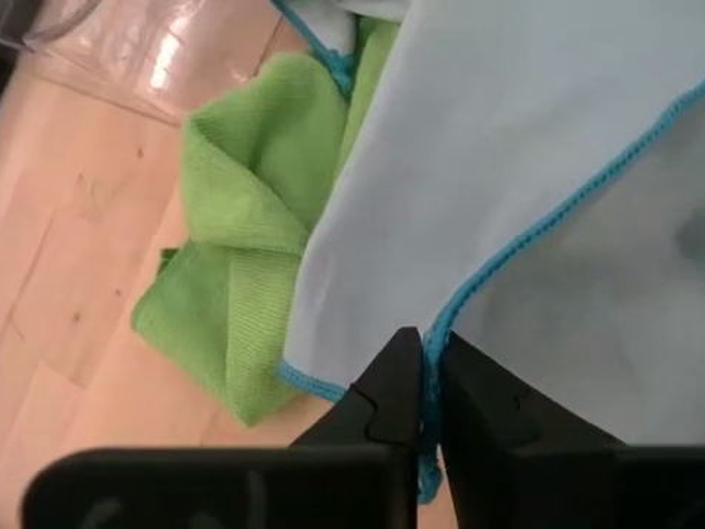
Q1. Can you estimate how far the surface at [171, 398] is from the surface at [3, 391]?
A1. approximately 13.2 centimetres

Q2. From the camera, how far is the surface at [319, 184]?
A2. approximately 22.4 centimetres

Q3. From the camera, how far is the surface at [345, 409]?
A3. approximately 6.7 centimetres

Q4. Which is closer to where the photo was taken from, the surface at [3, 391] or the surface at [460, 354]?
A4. the surface at [460, 354]

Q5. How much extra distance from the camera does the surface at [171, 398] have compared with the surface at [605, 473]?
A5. approximately 23.3 centimetres

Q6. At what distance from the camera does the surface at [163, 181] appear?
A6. approximately 30.6 centimetres

